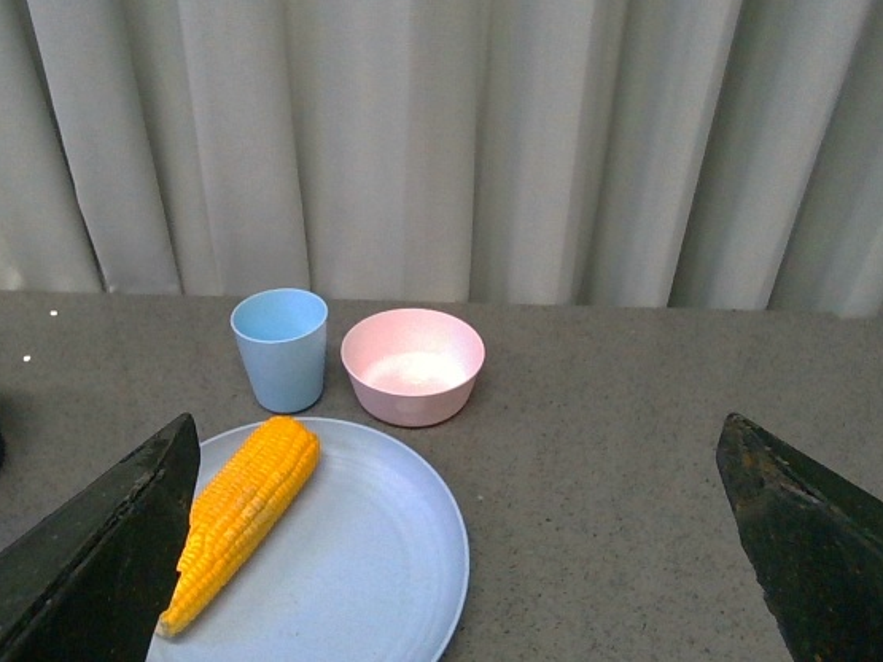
The axial distance from the jaws to the corn is one hundred ninety-three millimetres.
To center on the corn, the arm must translate left.
